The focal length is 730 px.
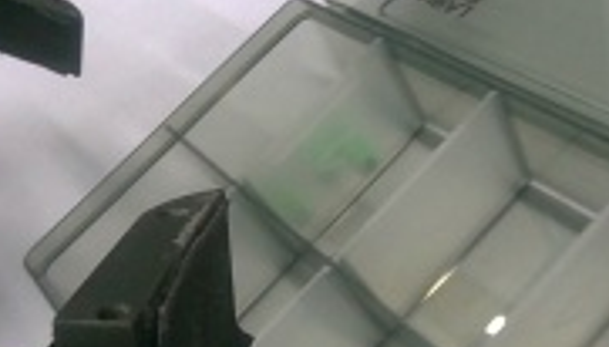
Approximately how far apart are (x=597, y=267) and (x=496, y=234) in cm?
5.0

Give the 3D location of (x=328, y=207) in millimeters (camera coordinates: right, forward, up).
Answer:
(8, 245, -12)

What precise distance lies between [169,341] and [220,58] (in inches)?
10.86

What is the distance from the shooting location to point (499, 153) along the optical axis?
0.672 feet

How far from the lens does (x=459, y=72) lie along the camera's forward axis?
0.21 metres

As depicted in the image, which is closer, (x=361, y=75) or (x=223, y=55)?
(x=361, y=75)

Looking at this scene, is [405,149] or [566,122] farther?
[405,149]

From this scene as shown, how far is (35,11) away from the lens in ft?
0.83

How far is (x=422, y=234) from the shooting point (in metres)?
0.20

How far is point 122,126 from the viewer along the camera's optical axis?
346mm

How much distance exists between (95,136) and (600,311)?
0.25 m

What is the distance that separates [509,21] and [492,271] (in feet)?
0.34

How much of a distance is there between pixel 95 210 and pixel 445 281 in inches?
4.69

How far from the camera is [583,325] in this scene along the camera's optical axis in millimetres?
174

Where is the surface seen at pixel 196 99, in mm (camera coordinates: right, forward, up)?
(-36, 258, 24)

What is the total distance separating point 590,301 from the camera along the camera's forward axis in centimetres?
17.2

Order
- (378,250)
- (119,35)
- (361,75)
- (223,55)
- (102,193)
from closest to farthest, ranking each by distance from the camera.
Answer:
1. (378,250)
2. (361,75)
3. (102,193)
4. (223,55)
5. (119,35)

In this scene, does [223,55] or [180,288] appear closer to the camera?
[180,288]

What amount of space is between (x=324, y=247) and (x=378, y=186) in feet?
0.09

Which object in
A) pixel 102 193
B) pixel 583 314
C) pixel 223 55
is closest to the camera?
pixel 583 314

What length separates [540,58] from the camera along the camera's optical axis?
0.25m

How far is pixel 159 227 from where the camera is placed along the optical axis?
0.09 metres

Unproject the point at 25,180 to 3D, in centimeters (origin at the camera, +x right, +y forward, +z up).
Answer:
(-12.9, 35.7, -0.4)
